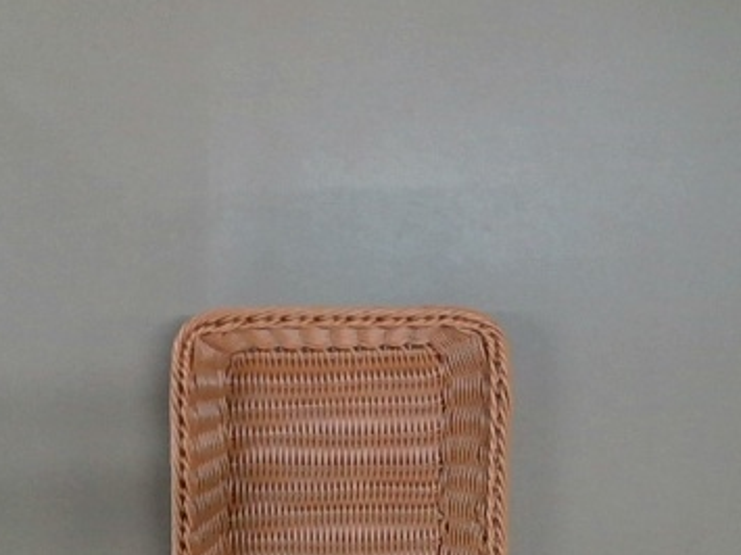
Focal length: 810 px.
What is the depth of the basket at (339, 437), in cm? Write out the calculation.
Physical span ~ 24.1 cm
Opposite edges: (174, 540), (506, 538)
Apparent span = sqrt((506 - 174)**2 + (540 - 538)**2) = 332 px
Depth = focal length * physical span / apparent span = 810 * 24.1 / 332 = 58.8 cm
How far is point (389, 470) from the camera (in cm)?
64.2
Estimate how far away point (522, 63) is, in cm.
64.1
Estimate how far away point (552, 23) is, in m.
0.641
